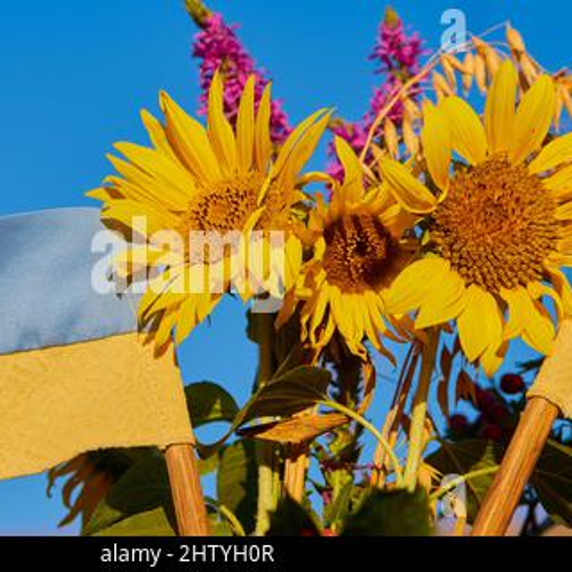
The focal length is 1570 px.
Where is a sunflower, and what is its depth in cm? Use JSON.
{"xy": [210, 208], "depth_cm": 74.4}
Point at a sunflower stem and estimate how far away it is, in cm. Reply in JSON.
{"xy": [265, 447], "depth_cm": 76.2}
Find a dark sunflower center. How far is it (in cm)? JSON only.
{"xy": [496, 226], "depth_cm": 70.7}
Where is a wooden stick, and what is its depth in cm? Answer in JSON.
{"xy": [515, 469], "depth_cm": 68.4}
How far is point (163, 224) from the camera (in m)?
0.747
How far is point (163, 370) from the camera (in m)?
0.737
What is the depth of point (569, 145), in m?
0.711
